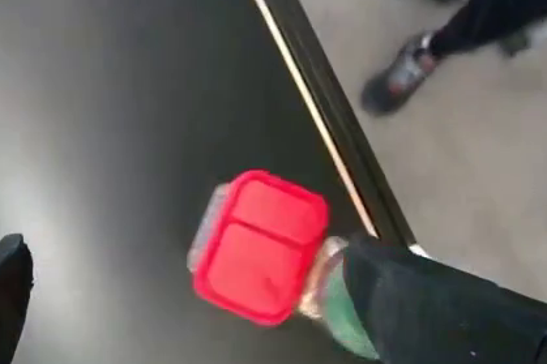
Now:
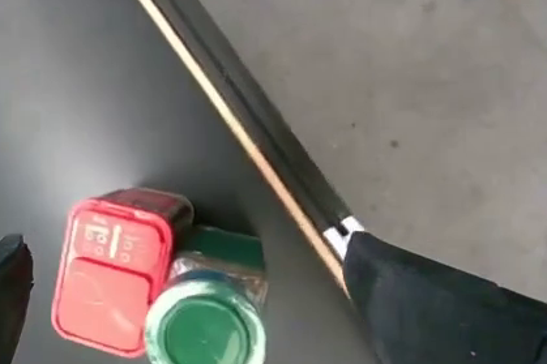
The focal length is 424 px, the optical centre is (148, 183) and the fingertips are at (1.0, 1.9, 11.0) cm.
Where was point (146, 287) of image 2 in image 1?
[295, 257]
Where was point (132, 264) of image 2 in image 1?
[285, 233]
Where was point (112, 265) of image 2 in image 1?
[267, 233]
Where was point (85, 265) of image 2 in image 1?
[241, 230]
